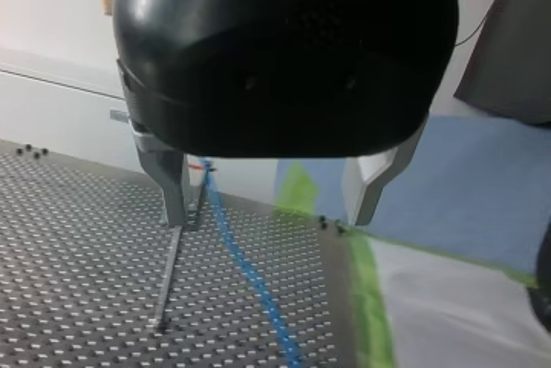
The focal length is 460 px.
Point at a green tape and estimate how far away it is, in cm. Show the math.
Position in the image: (299, 189)
Endpoints: (282, 182), (316, 196)
Size in pixels = sqrt((316 - 282)^2 + (196 - 182)^2) = 37 px
Real size: about 6.7 cm
Depth = focal length * real size / size in pixels = 460 * 6.7 / 37 = 83.3 cm
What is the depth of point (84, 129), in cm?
128.9
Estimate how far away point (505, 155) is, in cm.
107.2
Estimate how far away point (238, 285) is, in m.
0.544
